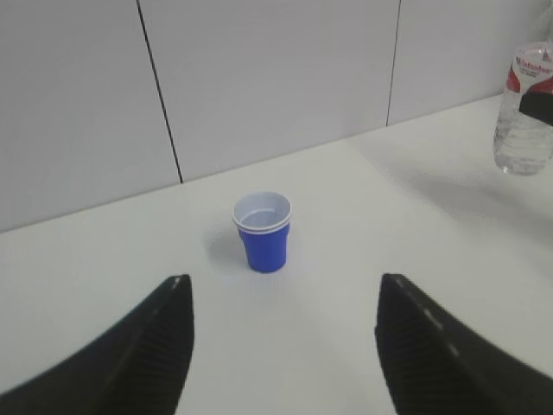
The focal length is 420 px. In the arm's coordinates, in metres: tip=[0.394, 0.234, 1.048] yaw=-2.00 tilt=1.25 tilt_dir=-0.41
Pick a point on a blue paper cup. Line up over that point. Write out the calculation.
Blue paper cup: at (268, 242)
Going straight down, the gripper lands: below the image
Error right in the image ≈ -0.018 m
Error up in the image ≈ 0.217 m
Image right, in the arm's axes = (cos(yaw), sin(yaw)) = (cos(-2.00), sin(-2.00)) = (-0.416, -0.909)
Image up, in the arm's axes = (-sin(yaw), cos(yaw)) = (0.909, -0.416)
Move = error right × image right + error up × image up = -0.018 × (-0.416, -0.909) + 0.217 × (0.909, -0.416) = (0.205, -0.074) m
Goal = tip + move = (0.394, 0.234) + (0.205, -0.074) = (0.599, 0.160) m
Distance to move = √(0.205² + (-0.074)²) = 0.218 m
Lined up already (within 0.02 m)? 0.218 ≥ 0.02, so no
